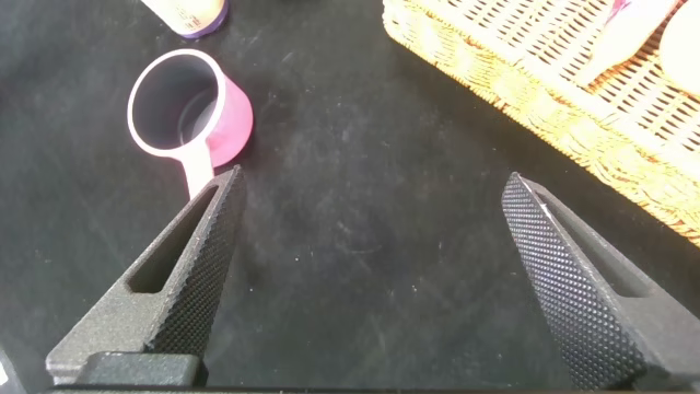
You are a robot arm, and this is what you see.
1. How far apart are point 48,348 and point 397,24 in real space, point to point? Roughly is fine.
Roughly 424 millimeters
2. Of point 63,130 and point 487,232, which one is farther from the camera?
Point 63,130
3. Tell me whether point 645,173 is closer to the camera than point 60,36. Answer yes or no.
Yes
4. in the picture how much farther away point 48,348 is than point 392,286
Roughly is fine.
Roughly 70 millimeters
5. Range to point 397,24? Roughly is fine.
Roughly 276 millimeters
